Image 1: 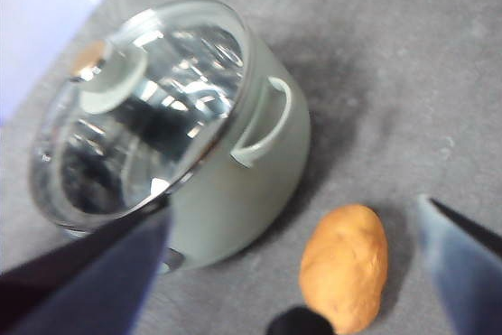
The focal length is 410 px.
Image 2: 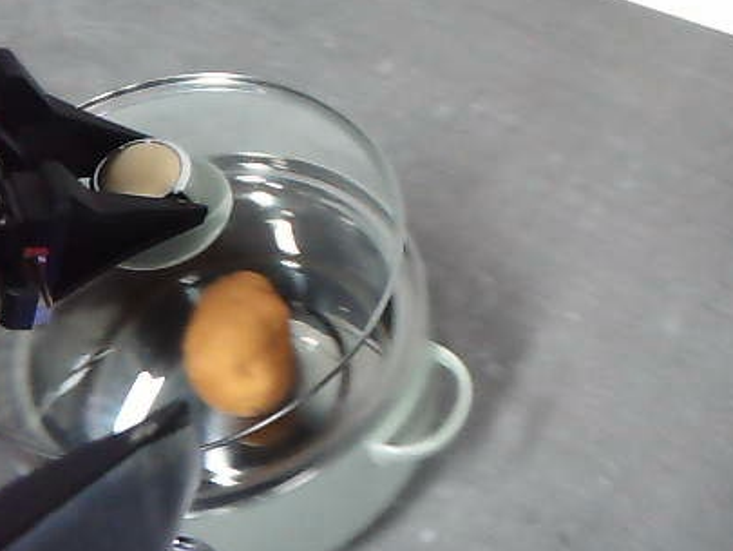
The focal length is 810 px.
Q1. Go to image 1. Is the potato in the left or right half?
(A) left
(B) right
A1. B

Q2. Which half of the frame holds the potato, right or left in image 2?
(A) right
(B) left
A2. B

